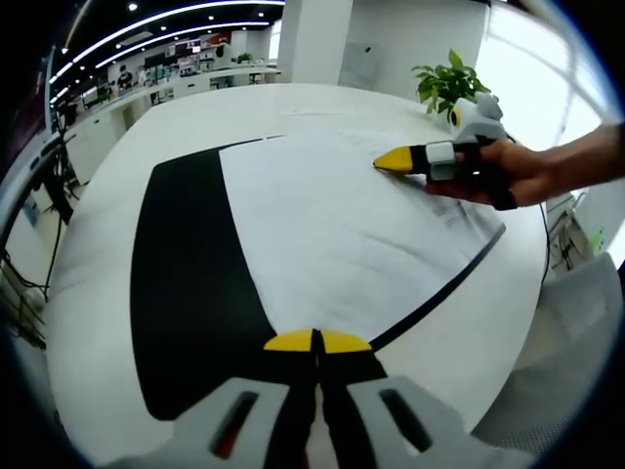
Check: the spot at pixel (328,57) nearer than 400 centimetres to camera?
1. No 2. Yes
2
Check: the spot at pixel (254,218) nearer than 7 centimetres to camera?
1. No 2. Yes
1
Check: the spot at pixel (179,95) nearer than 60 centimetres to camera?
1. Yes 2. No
2
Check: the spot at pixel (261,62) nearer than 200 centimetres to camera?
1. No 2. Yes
1
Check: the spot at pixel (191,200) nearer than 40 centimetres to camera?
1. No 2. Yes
2
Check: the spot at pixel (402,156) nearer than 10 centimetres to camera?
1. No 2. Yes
1
